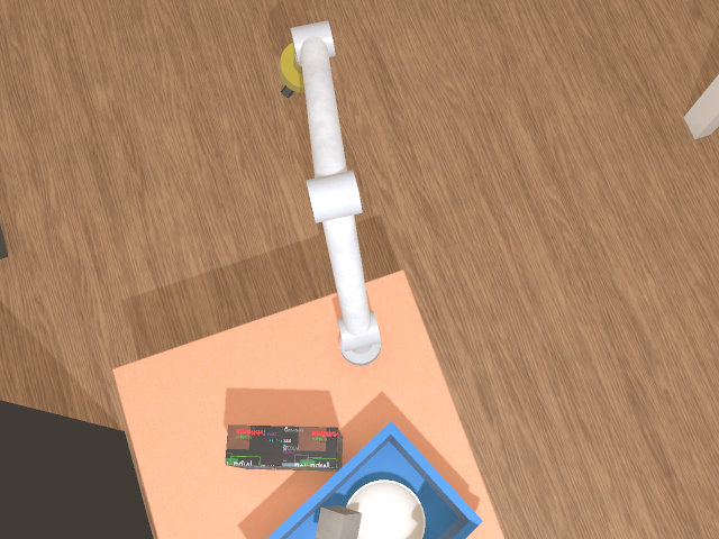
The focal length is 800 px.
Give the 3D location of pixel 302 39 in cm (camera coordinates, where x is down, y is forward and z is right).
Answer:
(-35.4, 124.5, -8.7)

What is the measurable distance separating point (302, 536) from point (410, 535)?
0.588ft

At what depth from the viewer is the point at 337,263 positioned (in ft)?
3.617

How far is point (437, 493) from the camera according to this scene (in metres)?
1.341

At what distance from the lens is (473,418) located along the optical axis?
2081mm

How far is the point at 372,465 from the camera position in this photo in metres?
1.370

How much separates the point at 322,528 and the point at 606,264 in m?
1.251

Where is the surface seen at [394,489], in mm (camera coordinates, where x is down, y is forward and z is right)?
(366, 1337, 59)

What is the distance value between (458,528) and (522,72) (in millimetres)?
1532

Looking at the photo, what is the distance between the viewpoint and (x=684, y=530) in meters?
1.993

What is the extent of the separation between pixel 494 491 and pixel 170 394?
97.7 centimetres

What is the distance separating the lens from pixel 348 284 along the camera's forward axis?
1144 millimetres

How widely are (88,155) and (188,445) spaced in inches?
47.18

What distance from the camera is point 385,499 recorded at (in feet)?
4.429

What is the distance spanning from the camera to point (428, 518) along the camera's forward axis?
1345 mm

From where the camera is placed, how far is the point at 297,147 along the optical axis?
229.7cm

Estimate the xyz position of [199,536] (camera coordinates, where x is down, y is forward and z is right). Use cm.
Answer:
(44.2, 134.9, -26.5)

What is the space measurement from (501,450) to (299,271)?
71.8 centimetres
